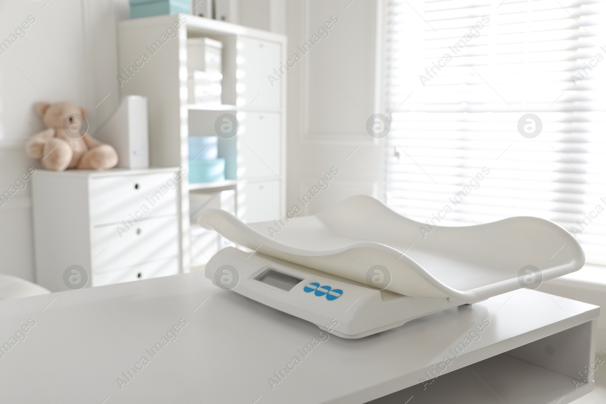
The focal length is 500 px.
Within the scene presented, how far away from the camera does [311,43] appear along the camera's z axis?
130 inches

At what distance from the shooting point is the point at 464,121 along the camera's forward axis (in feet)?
9.05

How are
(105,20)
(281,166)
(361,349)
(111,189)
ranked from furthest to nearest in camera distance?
1. (281,166)
2. (105,20)
3. (111,189)
4. (361,349)

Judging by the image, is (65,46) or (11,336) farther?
(65,46)

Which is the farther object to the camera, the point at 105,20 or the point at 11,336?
the point at 105,20

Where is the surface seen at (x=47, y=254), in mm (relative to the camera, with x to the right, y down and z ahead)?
(-1193, 244, 2352)

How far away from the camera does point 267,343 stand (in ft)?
2.61

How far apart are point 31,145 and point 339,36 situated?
1.90 m

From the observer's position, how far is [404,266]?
763 mm

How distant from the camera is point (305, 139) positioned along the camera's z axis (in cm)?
342

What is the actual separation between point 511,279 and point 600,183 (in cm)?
184

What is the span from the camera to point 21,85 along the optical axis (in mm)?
2295

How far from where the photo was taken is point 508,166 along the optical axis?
2.61 m

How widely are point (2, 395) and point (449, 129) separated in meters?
2.57

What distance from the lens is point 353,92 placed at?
3.18 meters

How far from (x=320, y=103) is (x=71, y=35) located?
1.52 metres

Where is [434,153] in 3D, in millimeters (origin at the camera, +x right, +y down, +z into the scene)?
(755, -281, 2896)

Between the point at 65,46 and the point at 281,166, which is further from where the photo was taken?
the point at 281,166

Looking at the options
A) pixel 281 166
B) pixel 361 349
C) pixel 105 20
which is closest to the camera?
pixel 361 349

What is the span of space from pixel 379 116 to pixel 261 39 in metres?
0.85

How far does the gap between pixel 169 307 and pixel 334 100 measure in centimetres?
250

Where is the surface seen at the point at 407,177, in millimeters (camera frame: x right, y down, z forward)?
(629, -151, 3033)

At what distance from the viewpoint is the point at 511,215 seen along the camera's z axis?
2711 millimetres
